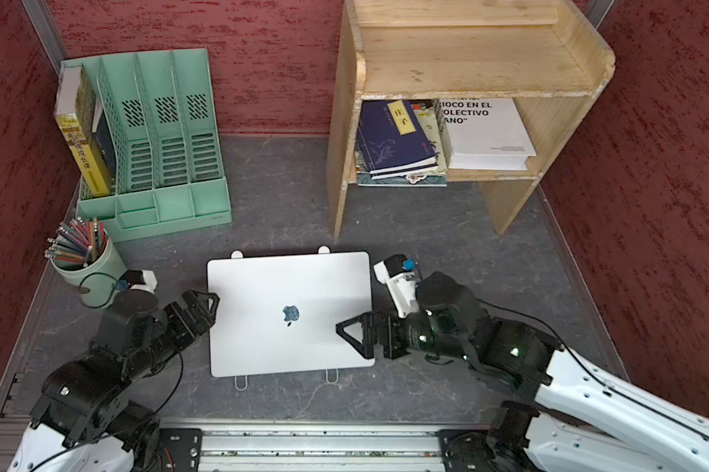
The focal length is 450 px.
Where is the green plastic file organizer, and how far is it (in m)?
(156, 113), 1.165 m
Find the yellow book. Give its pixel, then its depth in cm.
(68, 102), 91.3 cm
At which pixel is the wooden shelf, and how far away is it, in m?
(553, 60), 0.758 m
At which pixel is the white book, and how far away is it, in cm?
(481, 133), 89.4 cm
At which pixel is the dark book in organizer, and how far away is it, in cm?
(102, 133), 101.5 cm
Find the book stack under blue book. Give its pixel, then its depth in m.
(438, 178), 0.863 m
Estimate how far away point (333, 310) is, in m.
0.836
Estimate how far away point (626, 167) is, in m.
0.895
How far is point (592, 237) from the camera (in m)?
0.997
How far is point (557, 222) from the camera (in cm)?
112.5
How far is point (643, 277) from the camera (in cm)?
85.2
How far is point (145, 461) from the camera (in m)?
0.664
